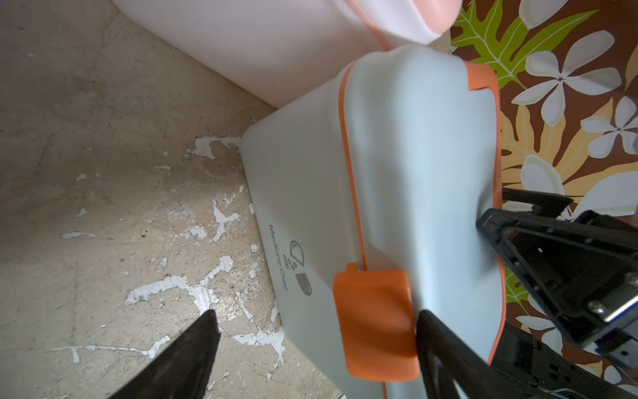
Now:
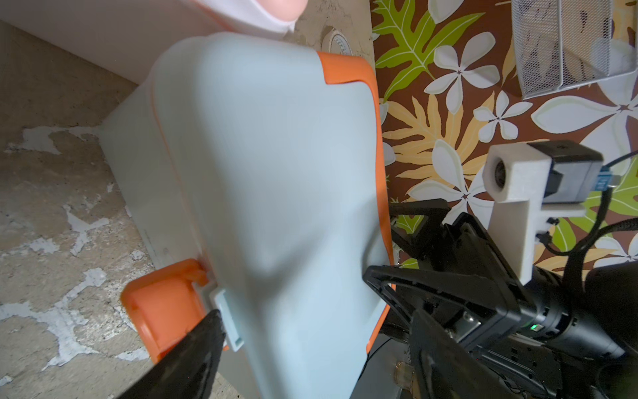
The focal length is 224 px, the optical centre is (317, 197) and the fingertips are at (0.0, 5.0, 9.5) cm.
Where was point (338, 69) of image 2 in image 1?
[475, 76]
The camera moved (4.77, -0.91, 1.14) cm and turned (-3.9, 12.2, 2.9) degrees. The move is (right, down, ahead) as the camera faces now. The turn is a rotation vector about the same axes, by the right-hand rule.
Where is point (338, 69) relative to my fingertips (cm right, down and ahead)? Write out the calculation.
In image 1: (475, 76)
Lens distortion: small
Without the rotation = (475, 76) rotated by (3.9, -12.2, -2.9) degrees = (411, 65)
Disparity in x = 411 - 338 = 73 px
Pixels from centre = 411 - 317 = 94 px
Depth = (focal length * move right - pixels from centre * move ahead) / disparity = (224 * 4.77 - 94 * 1.14) / 73 = (1068.48 - 107.16) / 73 = 961.32 / 73 = 13.2 cm
Right of the camera ≈ 1.2 cm
Down from the camera ≈ -7.1 cm
Offset = (right, down, depth) - fingertips = (1.2, -7.1, 13.2) - (0.0, 5.0, 9.5) = (1.2, -12.1, 3.7) cm
Between the fingers? no
